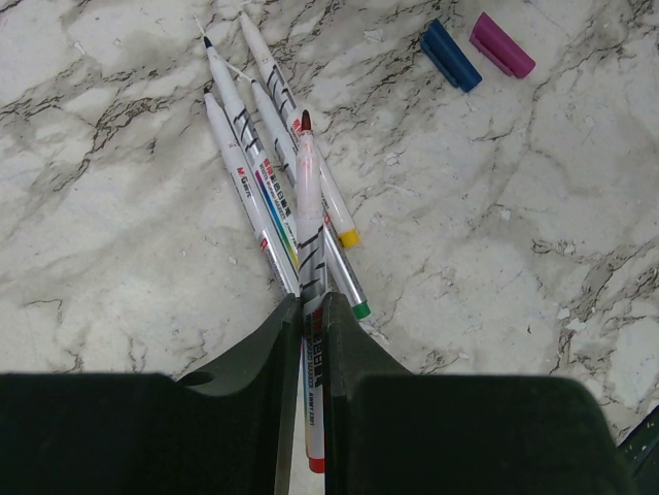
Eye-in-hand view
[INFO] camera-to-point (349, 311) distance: 12.3 cm
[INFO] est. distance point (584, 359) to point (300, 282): 18.6 cm
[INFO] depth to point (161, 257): 19.2 cm
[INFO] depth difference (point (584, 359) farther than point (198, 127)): 3.5 cm
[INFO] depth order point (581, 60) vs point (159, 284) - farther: point (581, 60)
